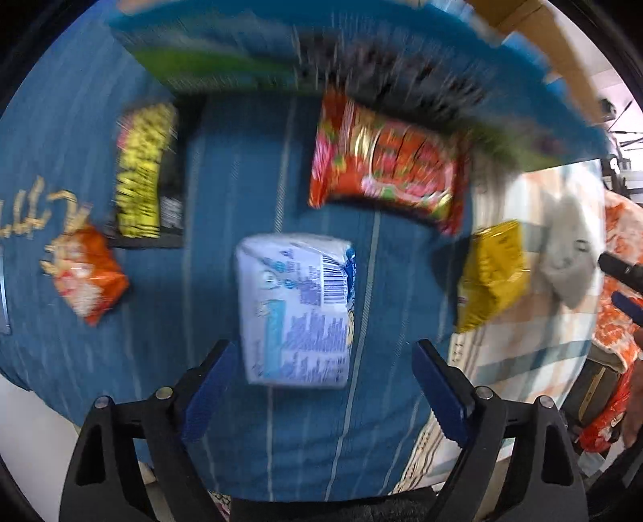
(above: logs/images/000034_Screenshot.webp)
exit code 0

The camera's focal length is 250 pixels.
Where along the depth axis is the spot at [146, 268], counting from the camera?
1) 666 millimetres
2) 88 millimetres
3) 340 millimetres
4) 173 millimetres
4
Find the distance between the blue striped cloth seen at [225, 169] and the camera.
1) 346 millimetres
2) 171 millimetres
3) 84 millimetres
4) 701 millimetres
2
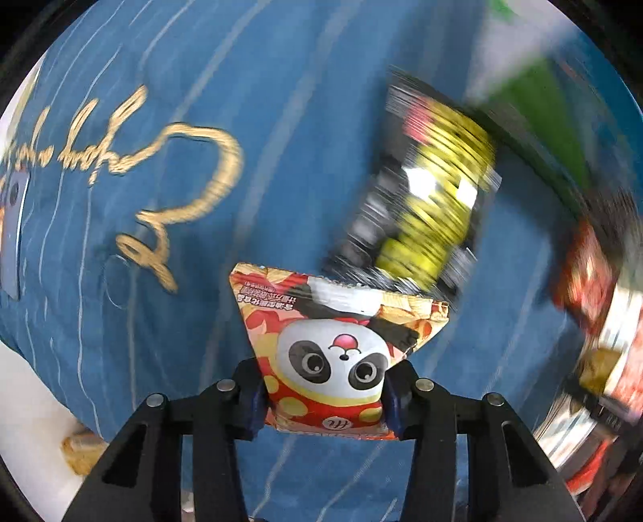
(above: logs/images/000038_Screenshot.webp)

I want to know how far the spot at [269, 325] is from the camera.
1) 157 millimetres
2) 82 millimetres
2
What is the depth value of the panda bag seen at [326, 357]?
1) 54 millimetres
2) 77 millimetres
2
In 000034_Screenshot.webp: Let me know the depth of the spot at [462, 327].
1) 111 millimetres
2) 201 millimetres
2
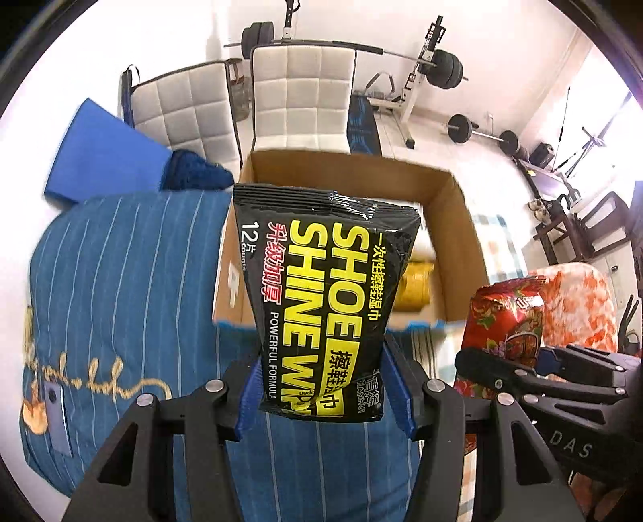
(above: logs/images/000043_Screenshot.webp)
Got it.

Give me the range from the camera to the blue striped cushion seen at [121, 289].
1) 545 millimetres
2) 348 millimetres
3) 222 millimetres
2
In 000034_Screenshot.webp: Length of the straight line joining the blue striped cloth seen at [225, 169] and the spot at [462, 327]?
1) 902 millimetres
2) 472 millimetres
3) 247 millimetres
3
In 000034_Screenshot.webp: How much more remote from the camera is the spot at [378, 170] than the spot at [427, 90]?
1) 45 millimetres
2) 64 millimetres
1
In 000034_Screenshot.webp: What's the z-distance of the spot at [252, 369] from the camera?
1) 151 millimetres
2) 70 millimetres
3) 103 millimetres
1
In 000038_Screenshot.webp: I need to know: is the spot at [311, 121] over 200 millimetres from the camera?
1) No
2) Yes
1
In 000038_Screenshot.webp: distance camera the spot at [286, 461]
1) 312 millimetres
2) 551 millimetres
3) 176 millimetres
3
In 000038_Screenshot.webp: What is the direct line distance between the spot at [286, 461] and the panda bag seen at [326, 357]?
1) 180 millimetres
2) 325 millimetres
1
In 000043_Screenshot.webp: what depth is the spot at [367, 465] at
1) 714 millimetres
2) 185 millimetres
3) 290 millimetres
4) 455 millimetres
3
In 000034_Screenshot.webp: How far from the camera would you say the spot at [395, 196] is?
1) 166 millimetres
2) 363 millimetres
1
